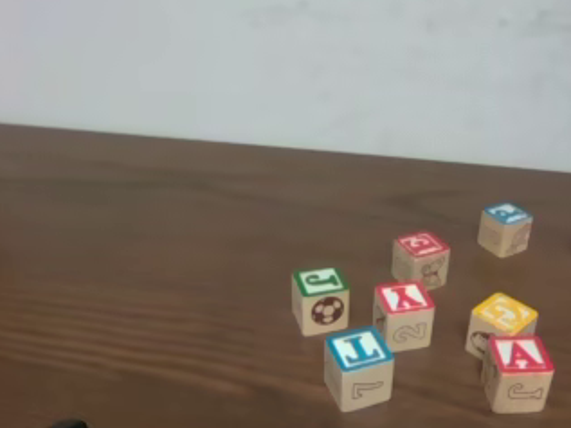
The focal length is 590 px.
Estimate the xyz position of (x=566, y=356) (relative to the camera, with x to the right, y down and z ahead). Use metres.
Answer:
(0.173, 0.088, 0.337)

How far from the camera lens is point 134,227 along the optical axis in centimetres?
49.9

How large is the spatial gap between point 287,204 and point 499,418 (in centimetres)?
28.2

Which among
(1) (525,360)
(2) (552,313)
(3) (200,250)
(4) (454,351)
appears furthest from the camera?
(3) (200,250)

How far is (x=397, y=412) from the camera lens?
0.308 m

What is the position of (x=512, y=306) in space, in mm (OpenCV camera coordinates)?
(137, 56, 337)

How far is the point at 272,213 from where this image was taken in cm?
51.2

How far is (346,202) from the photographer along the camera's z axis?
1.734ft

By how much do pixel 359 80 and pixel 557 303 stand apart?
0.306m

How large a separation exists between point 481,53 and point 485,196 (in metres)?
0.139

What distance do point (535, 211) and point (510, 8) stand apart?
0.620 ft

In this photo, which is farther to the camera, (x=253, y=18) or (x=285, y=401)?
(x=253, y=18)

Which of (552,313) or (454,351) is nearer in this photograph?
(454,351)

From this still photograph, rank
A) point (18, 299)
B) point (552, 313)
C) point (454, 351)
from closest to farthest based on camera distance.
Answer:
point (454, 351) → point (552, 313) → point (18, 299)

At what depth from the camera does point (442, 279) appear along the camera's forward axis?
404 mm

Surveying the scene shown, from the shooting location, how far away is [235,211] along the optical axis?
517mm

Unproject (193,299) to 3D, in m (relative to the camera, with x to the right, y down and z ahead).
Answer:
(-0.061, 0.058, 0.408)

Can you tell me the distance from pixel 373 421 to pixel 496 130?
0.376 meters

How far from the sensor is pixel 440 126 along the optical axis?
590 millimetres

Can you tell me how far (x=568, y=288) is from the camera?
399 mm

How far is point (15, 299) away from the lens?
417 mm

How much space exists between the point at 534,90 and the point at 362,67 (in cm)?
17.0

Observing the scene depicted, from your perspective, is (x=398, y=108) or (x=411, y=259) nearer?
(x=411, y=259)
